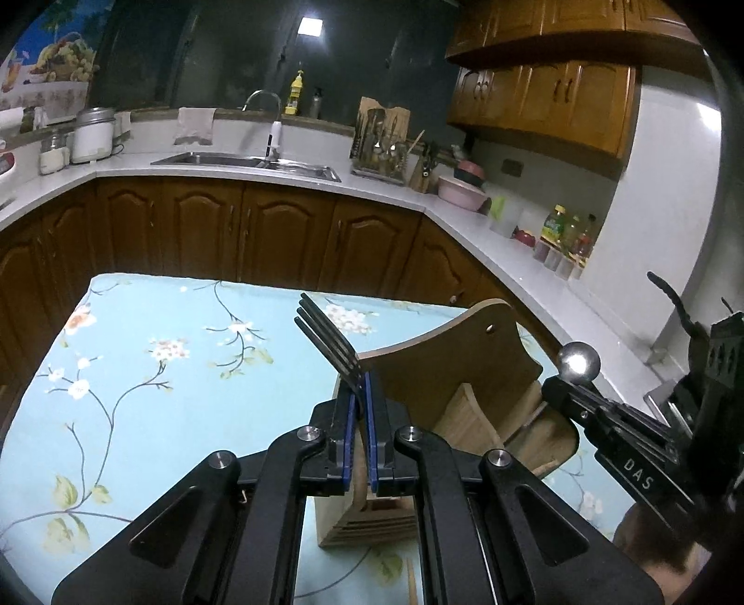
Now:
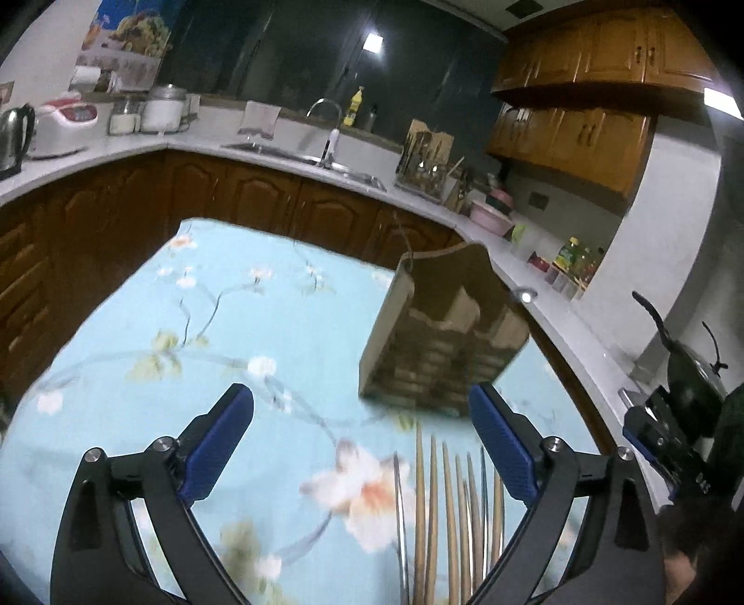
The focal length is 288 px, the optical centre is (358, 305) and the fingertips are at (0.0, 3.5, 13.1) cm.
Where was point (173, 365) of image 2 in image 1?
[80, 529]
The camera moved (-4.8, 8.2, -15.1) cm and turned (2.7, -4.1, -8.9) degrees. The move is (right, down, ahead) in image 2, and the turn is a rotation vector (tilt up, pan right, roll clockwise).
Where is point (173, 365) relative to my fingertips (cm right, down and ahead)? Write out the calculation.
In image 1: (80, 529)
Lens distortion: too large to triangulate
Estimated depth ≈ 23.8 cm
Right of the camera ≈ -18.3 cm
Down from the camera ≈ 5.9 cm
Offset = (right, down, depth) − fingertips = (-18.3, 5.9, 23.8) − (0.0, 3.5, 13.1) = (-18.3, 2.4, 10.7) cm
Would the fingertips close on that exact spot? no
